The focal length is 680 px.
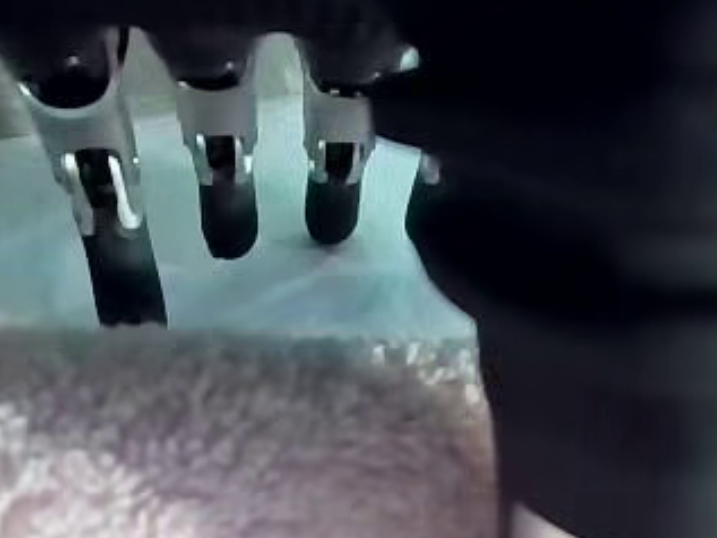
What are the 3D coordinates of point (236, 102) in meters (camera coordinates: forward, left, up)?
(0.138, 0.025, 0.033)

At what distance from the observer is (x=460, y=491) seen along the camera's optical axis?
114 mm

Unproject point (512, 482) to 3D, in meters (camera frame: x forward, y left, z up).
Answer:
(0.076, -0.017, -0.024)

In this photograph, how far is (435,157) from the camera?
7.2cm

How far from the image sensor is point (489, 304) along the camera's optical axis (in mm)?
67

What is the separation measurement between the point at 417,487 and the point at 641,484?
5.4cm

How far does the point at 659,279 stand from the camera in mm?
59

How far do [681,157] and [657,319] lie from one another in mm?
13

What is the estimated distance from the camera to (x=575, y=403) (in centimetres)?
6.5

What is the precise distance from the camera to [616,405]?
6.2cm

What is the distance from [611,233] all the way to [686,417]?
0.017 metres

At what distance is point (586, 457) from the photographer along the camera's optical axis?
0.218 feet

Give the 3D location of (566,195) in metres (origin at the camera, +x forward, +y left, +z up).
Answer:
(0.062, -0.018, 0.006)

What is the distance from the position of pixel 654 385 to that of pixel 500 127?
26 mm

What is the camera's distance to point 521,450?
0.240ft

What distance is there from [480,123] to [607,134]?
0.011 meters

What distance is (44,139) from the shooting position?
0.382 ft
